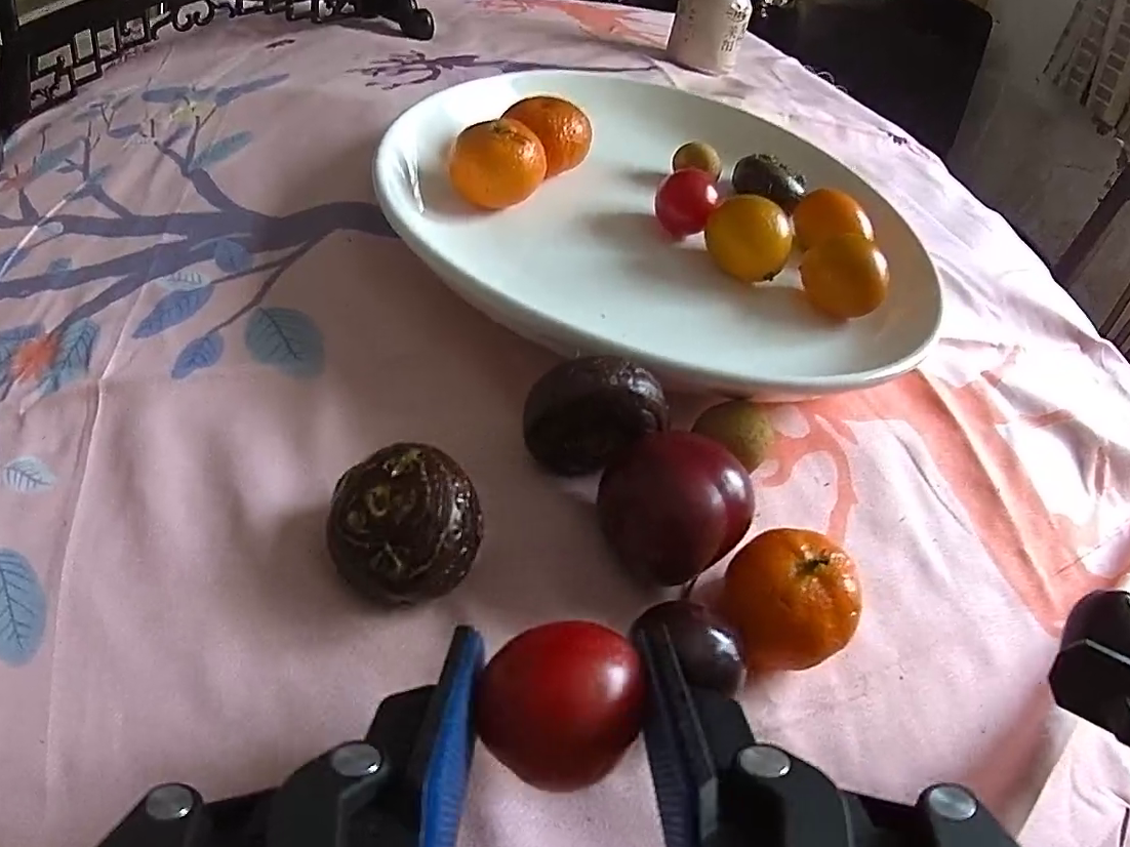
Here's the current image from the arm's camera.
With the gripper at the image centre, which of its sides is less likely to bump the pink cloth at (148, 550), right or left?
right
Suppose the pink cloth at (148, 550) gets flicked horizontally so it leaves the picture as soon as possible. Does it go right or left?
left
